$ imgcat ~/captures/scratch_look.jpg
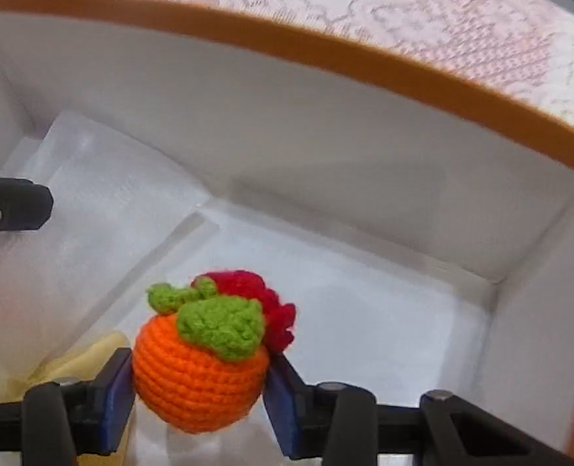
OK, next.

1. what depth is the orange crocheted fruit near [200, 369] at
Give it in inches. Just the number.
4.4
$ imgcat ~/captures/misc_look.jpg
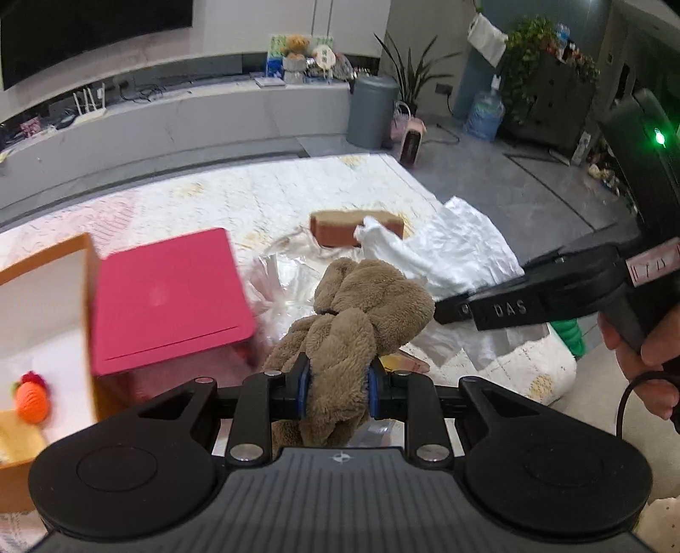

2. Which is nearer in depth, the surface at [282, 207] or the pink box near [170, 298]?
pink box near [170, 298]
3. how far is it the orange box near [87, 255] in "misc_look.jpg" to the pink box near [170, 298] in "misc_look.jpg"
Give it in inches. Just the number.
4.5
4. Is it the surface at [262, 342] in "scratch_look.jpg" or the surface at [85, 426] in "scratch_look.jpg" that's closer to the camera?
surface at [85, 426] in "scratch_look.jpg"
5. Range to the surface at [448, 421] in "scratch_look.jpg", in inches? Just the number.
3.2
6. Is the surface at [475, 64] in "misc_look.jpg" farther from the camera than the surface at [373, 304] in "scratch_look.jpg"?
Yes.
